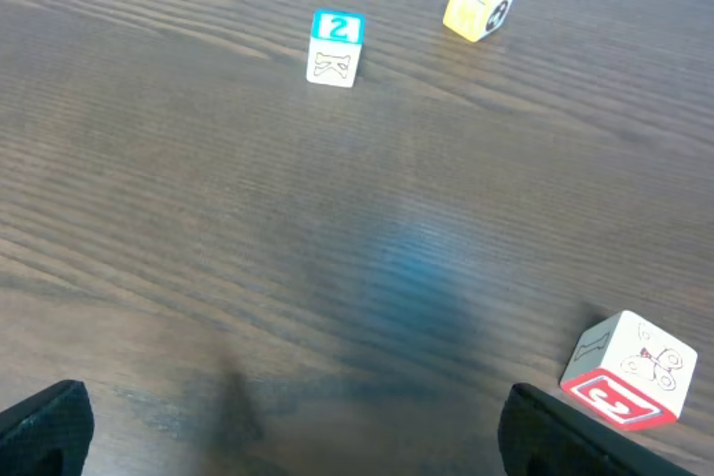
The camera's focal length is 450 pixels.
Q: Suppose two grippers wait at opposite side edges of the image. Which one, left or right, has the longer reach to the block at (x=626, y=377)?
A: Left
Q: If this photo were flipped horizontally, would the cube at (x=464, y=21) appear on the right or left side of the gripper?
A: Left
